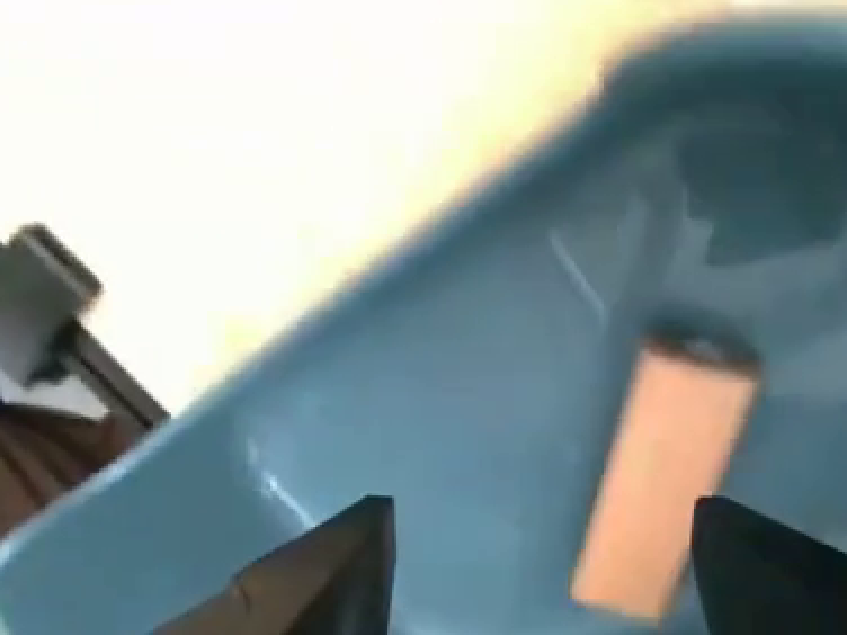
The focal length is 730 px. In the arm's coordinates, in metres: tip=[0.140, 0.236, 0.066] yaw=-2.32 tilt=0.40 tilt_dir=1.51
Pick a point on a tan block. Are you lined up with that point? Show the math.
Tan block: pixel (658, 469)
Where the gripper would land: (626, 308)
Offset right in the image ≈ 0.014 m
Offset up in the image ≈ -0.030 m
Image right, in the arm's axes = (cos(yaw), sin(yaw)) = (cos(-2.32), sin(-2.32)) = (-0.681, -0.732)
Image up, in the arm's axes = (-sin(yaw), cos(yaw)) = (0.732, -0.681)
Move = offset right × image right + offset up × image up = 0.014 × (-0.681, -0.732) + (-0.030) × (0.732, -0.681) = (-0.031, 0.010) m
Goal = tip + move = (0.140, 0.236) + (-0.031, 0.010) = (0.109, 0.246) m
Distance to move = √((-0.031)² + 0.010²) = 0.033 m
Lined up (within 0.02 m)? 0.033 ≥ 0.02, so no
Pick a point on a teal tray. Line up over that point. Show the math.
Teal tray: pixel (435, 415)
Where the gripper would land: (626, 308)
Offset right in the image ≈ -0.045 m
Offset up in the image ≈ -0.037 m
Image right, in the arm's axes = (cos(yaw), sin(yaw)) = (cos(-2.32), sin(-2.32)) = (-0.681, -0.732)
Image up, in the arm's axes = (-sin(yaw), cos(yaw)) = (0.732, -0.681)
Move = offset right × image right + offset up × image up = -0.045 × (-0.681, -0.732) + (-0.037) × (0.732, -0.681) = (0.004, 0.058) m
Goal = tip + move = (0.140, 0.236) + (0.004, 0.058) = (0.144, 0.294) m
Distance to move = √(0.004² + 0.058²) = 0.058 m
Lined up before the move (within 0.02 m)? 0.058 ≥ 0.02, so no
